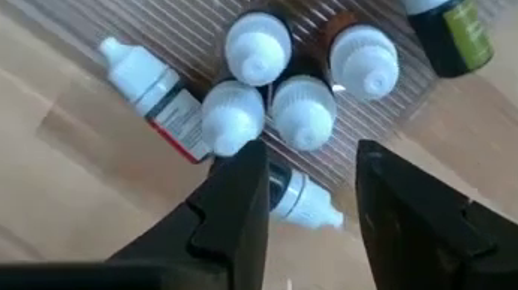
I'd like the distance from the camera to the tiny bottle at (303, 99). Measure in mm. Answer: 133mm
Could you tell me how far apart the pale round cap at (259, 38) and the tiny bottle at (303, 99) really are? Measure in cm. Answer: 2.2cm
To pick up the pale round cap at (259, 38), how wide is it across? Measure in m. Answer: 0.017m
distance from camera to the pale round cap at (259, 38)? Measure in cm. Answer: 12.3cm
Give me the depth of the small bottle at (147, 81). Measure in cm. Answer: 15.0cm
